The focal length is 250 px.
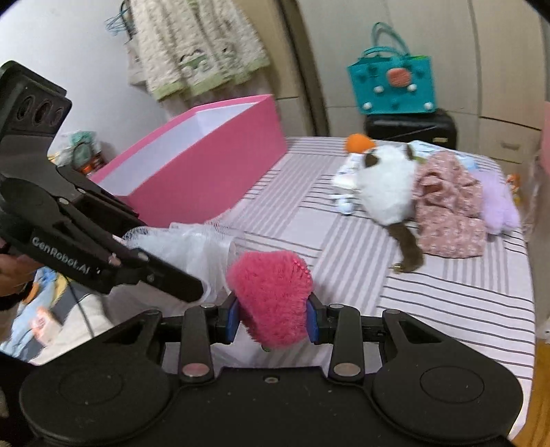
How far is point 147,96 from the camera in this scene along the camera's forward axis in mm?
1270

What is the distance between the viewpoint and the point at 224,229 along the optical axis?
32.4cm

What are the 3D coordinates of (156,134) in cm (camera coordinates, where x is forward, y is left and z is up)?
(42.5, 21.6, 19.9)

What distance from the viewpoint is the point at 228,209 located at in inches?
13.79

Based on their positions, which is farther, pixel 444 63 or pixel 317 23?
pixel 317 23

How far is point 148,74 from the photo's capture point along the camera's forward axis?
2.435ft

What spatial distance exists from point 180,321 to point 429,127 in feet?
3.027

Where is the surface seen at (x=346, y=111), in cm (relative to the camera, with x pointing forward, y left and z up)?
(99.6, -33.7, 56.3)

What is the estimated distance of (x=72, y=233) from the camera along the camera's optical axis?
10.2 cm

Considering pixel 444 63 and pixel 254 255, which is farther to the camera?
pixel 444 63

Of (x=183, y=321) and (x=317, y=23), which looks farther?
(x=317, y=23)

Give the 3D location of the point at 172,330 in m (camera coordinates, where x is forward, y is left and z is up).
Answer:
(0.084, 0.036, -0.033)

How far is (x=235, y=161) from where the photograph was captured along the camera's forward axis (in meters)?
0.342

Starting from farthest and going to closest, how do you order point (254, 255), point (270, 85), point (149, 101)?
point (149, 101)
point (270, 85)
point (254, 255)

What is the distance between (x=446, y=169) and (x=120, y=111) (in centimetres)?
157.8

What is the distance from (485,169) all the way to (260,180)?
0.359m

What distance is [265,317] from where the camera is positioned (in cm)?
12.2

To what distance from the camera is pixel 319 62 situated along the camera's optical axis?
878mm

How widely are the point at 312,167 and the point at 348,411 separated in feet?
1.208

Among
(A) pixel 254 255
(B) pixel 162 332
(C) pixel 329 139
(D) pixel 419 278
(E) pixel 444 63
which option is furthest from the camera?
(E) pixel 444 63

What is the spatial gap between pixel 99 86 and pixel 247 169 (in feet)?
4.448

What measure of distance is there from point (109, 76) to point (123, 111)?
0.253 m

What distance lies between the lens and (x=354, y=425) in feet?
0.128
